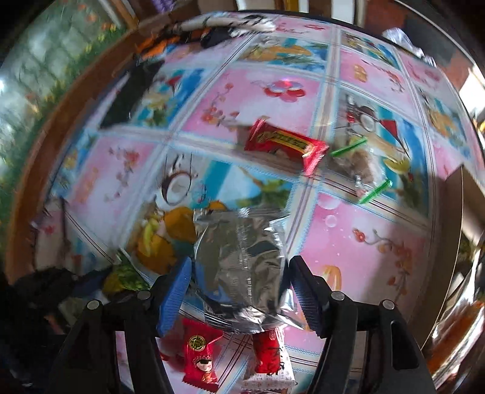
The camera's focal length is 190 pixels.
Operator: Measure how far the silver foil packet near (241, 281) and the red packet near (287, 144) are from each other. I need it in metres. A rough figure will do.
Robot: 0.10 metres
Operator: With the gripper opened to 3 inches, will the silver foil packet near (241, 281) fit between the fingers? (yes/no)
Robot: Yes
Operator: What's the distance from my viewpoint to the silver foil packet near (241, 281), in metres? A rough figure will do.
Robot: 0.10 metres
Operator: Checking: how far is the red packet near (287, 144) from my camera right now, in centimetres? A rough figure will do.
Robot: 14 centimetres
